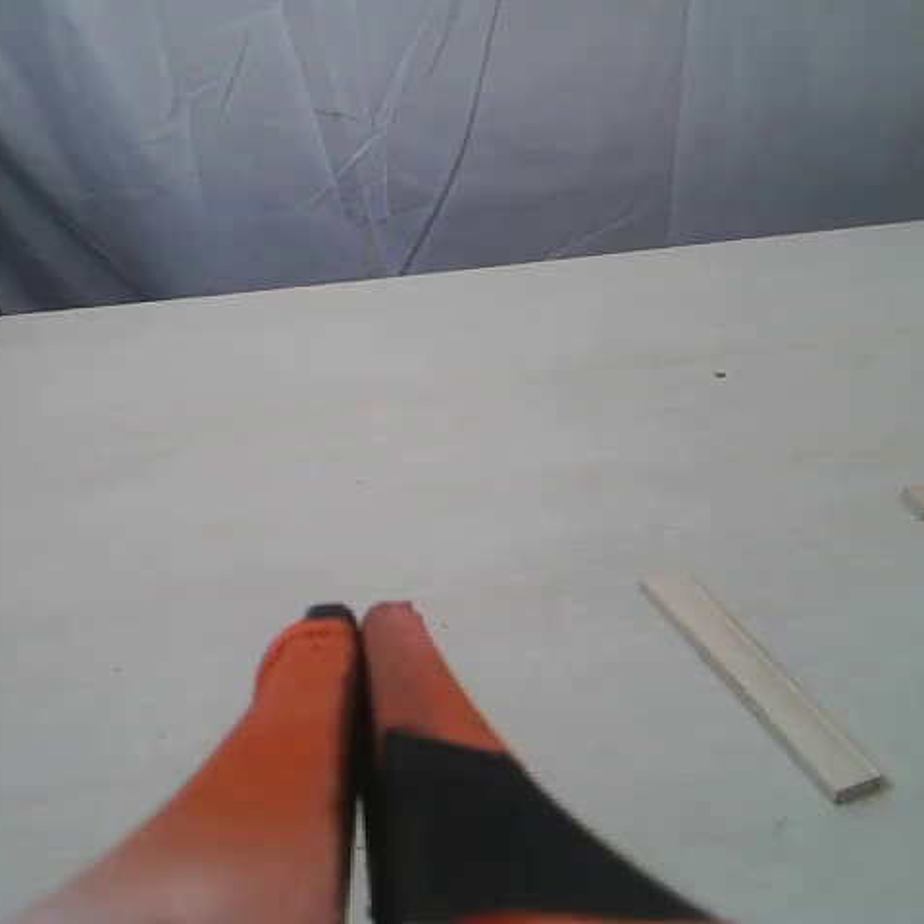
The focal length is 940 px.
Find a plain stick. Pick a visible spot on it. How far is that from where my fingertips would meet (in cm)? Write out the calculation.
Where the fingertips would meet: pixel (366, 671), depth ≈ 12.0 cm
Plain stick: pixel (761, 682), depth ≈ 34.4 cm
Forward = object depth - fingertip depth = 34.4 - 12.0 = 22.4 cm
Right of the fingertips ≈ 14.5 cm
Down from the fingertips ≈ 6.3 cm
Distance = √(forward² + right² + down²) = √(22.4² + 14.5² + 6.3²) = 27.4 cm
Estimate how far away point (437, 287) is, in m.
0.68
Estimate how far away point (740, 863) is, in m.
0.29
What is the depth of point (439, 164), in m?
0.80
